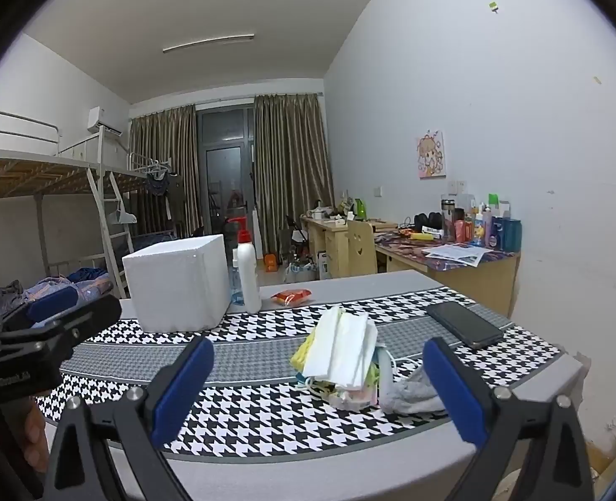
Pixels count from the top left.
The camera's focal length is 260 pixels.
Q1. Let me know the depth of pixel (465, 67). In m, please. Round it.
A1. 0.96 m

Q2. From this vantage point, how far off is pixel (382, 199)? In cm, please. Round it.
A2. 233 cm

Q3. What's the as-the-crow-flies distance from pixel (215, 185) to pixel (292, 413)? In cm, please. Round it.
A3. 415 cm

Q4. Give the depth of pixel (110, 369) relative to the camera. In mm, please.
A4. 299 mm

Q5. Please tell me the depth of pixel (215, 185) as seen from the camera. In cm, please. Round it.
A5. 392 cm

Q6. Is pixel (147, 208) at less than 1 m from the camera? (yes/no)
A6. no

